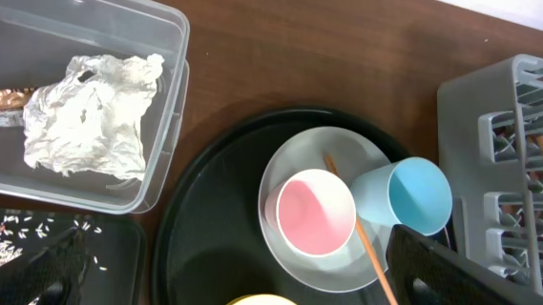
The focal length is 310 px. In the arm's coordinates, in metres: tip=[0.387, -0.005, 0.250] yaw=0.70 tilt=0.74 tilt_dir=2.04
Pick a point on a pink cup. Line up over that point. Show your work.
Pink cup: pixel (310, 210)
Where the gripper would land: (191, 223)
Error right in the image: about 0.107 m
Error up in the image: about 0.014 m
Image right, in the arm's axes = (cos(yaw), sin(yaw)) = (cos(0.70), sin(0.70)) = (0.765, 0.644)
Image up, in the arm's axes = (-sin(yaw), cos(yaw)) = (-0.644, 0.765)
Move = error right * image right + error up * image up = 0.107 * (0.765, 0.644) + 0.014 * (-0.644, 0.765) = (0.073, 0.080) m
Target = tip + move = (0.387, -0.005) + (0.073, 0.080) = (0.460, 0.075) m
Distance to move = sqrt(0.073^2 + 0.080^2) = 0.108 m
Lined up before moving (within 0.02 m)? 0.108 >= 0.02, so no
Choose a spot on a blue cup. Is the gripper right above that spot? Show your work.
Blue cup: pixel (402, 193)
Where the gripper would land: (191, 223)
Error right in the image: about 0.228 m
Error up in the image: about 0.034 m
Image right, in the arm's axes = (cos(yaw), sin(yaw)) = (cos(0.70), sin(0.70)) = (0.765, 0.644)
Image up, in the arm's axes = (-sin(yaw), cos(yaw)) = (-0.644, 0.765)
Move = error right * image right + error up * image up = 0.228 * (0.765, 0.644) + 0.034 * (-0.644, 0.765) = (0.153, 0.173) m
Target = tip + move = (0.387, -0.005) + (0.153, 0.173) = (0.540, 0.168) m
Distance to move = sqrt(0.153^2 + 0.173^2) = 0.231 m
Lined up (within 0.02 m)? 0.231 >= 0.02, so no
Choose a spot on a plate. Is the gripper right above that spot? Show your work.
Plate: pixel (340, 273)
Where the gripper would land: (191, 223)
Error right in the image: about 0.172 m
Error up in the image: about -0.055 m
Image right, in the arm's axes = (cos(yaw), sin(yaw)) = (cos(0.70), sin(0.70)) = (0.765, 0.644)
Image up, in the arm's axes = (-sin(yaw), cos(yaw)) = (-0.644, 0.765)
Move = error right * image right + error up * image up = 0.172 * (0.765, 0.644) + (-0.055) * (-0.644, 0.765) = (0.167, 0.069) m
Target = tip + move = (0.387, -0.005) + (0.167, 0.069) = (0.554, 0.064) m
Distance to move = sqrt(0.167^2 + 0.069^2) = 0.181 m
Lined up (within 0.02 m)? 0.181 >= 0.02, so no
